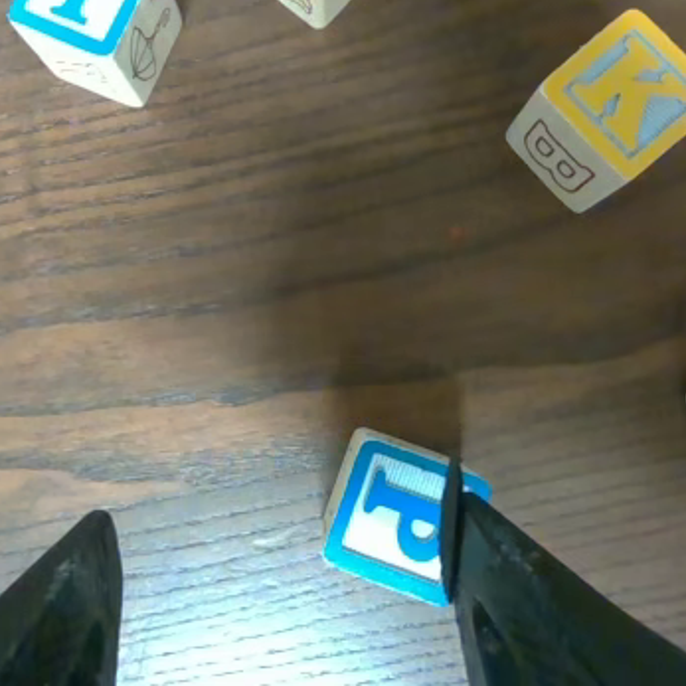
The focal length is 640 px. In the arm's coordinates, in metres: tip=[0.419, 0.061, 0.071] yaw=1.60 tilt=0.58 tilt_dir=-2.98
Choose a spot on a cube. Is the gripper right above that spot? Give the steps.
Cube: at (382, 518)
Where the gripper would land: (293, 498)
Error right in the picture ≈ 0.021 m
Error up in the picture ≈ 0.000 m
Picture right, in the arm's axes = (cos(yaw), sin(yaw)) = (cos(1.60), sin(1.60)) = (-0.029, 1.000)
Picture up, in the arm's axes = (-sin(yaw), cos(yaw)) = (-1.000, -0.029)
Move = error right × picture right + error up × picture up = 0.021 × (-0.029, 1.000) + 0.000 × (-1.000, -0.029) = (-0.001, 0.021) m
Target = tip + move = (0.419, 0.061) + (-0.001, 0.021) = (0.418, 0.082) m
Distance to move = √((-0.001)² + 0.021²) = 0.021 m
Lined up (within 0.02 m)? 0.021 ≥ 0.02, so no
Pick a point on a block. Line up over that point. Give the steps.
Block: at (627, 95)
Where the gripper would land: (293, 498)
Error right in the picture ≈ 0.077 m
Error up in the picture ≈ 0.094 m
Picture right, in the arm's axes = (cos(yaw), sin(yaw)) = (cos(1.60), sin(1.60)) = (-0.029, 1.000)
Picture up, in the arm's axes = (-sin(yaw), cos(yaw)) = (-1.000, -0.029)
Move = error right × picture right + error up × picture up = 0.077 × (-0.029, 1.000) + 0.094 × (-1.000, -0.029) = (-0.096, 0.074) m
Target = tip + move = (0.419, 0.061) + (-0.096, 0.074) = (0.323, 0.135) m
Distance to move = √((-0.096)² + 0.074²) = 0.121 m
Lined up already (within 0.02 m)? 0.121 ≥ 0.02, so no
